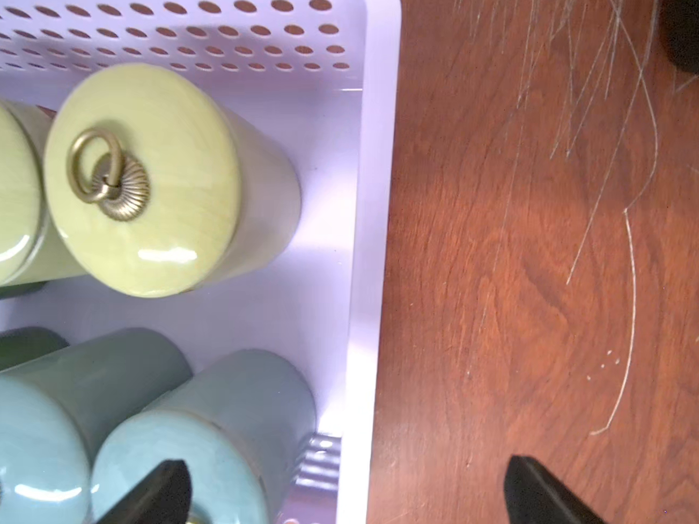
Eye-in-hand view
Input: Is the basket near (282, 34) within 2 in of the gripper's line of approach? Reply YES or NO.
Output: NO
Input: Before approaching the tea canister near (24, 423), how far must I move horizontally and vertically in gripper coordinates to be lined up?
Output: left by 5.3 in, down by 1.1 in
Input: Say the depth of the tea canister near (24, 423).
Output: approx. 5.8 in
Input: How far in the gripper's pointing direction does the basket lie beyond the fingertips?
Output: approx. 4.5 in
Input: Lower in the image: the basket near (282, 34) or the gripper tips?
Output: the gripper tips
